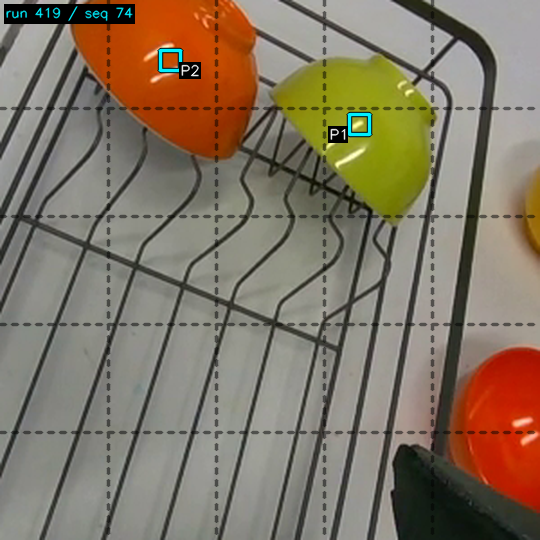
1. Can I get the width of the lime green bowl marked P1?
92 millimeters.
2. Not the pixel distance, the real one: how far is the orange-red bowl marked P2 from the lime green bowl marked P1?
104 millimeters.
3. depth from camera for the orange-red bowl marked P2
353 millimeters.
